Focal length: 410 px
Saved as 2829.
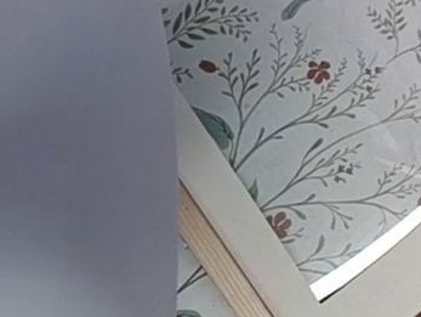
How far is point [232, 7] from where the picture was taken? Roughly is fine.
approximately 220 millimeters
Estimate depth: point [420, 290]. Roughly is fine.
approximately 222 millimeters
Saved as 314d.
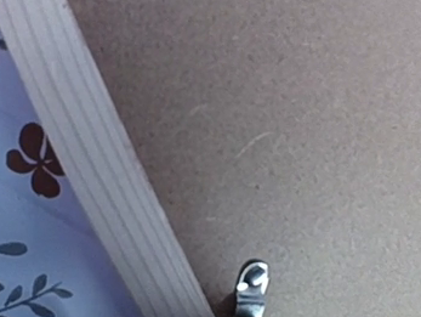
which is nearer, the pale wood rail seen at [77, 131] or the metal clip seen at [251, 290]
the pale wood rail
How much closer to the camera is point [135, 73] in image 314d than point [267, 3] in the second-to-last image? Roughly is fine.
123 millimeters
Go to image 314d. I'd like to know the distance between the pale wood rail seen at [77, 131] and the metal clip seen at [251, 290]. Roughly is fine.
approximately 65 millimeters
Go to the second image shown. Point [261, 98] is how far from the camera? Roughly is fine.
approximately 110 millimeters
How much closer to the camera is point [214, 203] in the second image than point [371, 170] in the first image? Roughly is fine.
116 millimeters
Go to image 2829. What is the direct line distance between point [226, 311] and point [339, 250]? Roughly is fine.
approximately 71 millimeters
